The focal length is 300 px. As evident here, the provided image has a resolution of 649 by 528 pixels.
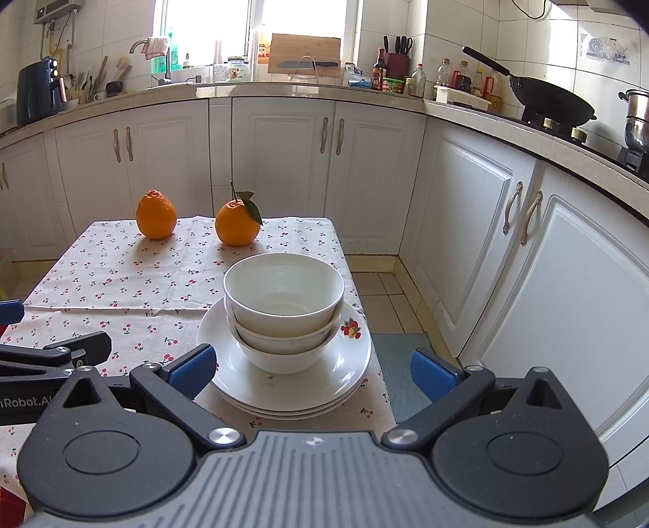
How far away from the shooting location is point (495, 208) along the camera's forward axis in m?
0.70

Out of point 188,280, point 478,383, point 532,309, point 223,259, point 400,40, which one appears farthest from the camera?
point 400,40

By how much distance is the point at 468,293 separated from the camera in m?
0.86

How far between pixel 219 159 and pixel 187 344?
93.1cm

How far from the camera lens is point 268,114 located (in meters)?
0.99

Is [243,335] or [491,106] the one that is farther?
[491,106]

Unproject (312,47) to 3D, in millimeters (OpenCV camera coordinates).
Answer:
(-13, -1155, 1186)

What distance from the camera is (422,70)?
107.3 centimetres

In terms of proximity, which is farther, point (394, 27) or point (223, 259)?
point (394, 27)

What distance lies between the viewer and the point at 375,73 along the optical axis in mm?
1247

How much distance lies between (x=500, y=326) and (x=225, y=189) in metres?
1.09

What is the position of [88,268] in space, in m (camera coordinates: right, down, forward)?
(-0.410, -0.019, 0.435)

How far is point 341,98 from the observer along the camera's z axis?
946 mm

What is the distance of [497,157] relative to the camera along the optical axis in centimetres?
66.0

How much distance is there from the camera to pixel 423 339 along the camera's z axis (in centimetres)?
111.4

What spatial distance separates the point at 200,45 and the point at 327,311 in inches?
66.44

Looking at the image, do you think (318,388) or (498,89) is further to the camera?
(498,89)

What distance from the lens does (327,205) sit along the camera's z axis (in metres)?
1.24

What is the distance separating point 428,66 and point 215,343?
4.771 ft

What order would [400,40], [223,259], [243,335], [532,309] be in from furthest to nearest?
[400,40] → [532,309] → [223,259] → [243,335]

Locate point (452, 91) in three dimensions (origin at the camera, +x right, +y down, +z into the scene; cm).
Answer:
(56.1, -76.1, 96.6)

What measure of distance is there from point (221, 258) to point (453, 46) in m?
1.45

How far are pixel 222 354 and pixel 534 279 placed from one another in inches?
27.00
